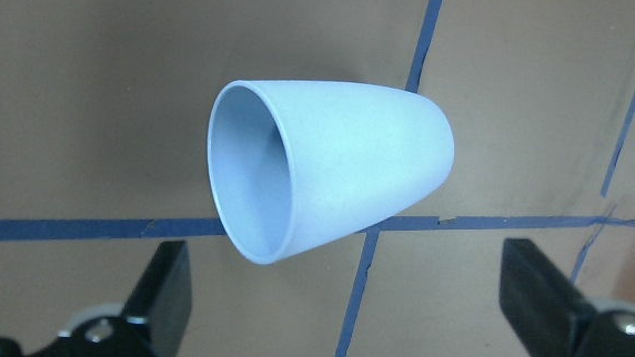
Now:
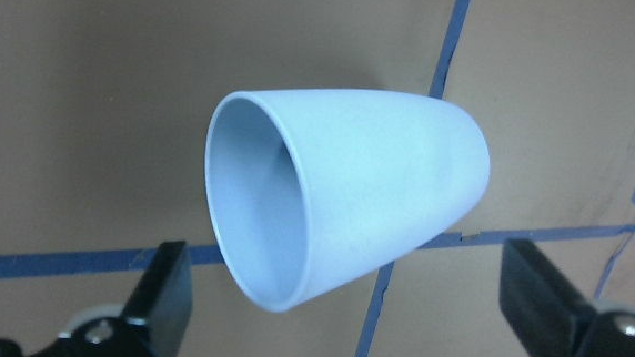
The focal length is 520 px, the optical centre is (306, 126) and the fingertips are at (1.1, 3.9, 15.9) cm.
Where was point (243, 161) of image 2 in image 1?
[241, 142]
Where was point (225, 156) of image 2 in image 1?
[226, 137]
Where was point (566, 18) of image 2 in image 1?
[530, 25]
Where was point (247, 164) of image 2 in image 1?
[244, 145]
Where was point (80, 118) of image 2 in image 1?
[101, 104]
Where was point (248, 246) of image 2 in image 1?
[244, 215]
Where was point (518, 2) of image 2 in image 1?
[485, 11]
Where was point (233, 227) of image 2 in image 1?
[231, 199]
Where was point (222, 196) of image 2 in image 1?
[222, 171]
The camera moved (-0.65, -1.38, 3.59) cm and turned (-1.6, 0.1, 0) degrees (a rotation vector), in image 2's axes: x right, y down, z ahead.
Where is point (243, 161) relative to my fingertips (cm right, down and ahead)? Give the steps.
Same point in image 1: (241, 142)
Lens distortion: small
Without the rotation = (241, 142) rotated by (1.6, -0.1, 0) degrees = (240, 127)
Shift in y = 127 - 161 = -34 px
Pixels from centre = 127 - 126 = 1 px
Depth = (focal length * move down - pixels from centre * move ahead) / shift = (520 * (-1.38) - 1 * 3.59) / (-34) = (-717.6 - 3.59) / (-34) = -721.19 / (-34) = 21.2 cm
Right of the camera = (x - centre x) * depth / focal length = (243 - 306) * 21.2 / 520 = -2.6 cm
Down from the camera = (y - centre y) * depth / focal length = (161 - 126) * 21.2 / 520 = 1.4 cm
From the fingertips = (right, down, depth) - fingertips = (-2.6, 1.4, 21.2) - (1.1, 3.9, 15.9) = (-3.7, -2.5, 5.3) cm
Would closing now pinch that exact spot? no
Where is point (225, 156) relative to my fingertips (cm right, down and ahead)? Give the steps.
Same point in image 1: (226, 137)
Lens distortion: small
Without the rotation = (226, 137) rotated by (1.6, -0.1, 0) degrees = (225, 122)
Shift in y = 122 - 156 = -34 px
Pixels from centre = 122 - 126 = -4 px
Depth = (focal length * move down - pixels from centre * move ahead) / shift = (520 * (-1.38) - (-4) * 3.59) / (-34) = (-717.6 - (-14.36)) / (-34) = -703.24 / (-34) = 20.7 cm
Right of the camera = (x - centre x) * depth / focal length = (225 - 306) * 20.7 / 520 = -3.2 cm
Down from the camera = (y - centre y) * depth / focal length = (156 - 126) * 20.7 / 520 = 1.2 cm
From the fingertips = (right, down, depth) - fingertips = (-3.2, 1.2, 20.7) - (1.1, 3.9, 15.9) = (-4.3, -2.7, 4.8) cm
Would closing now pinch that exact spot? no
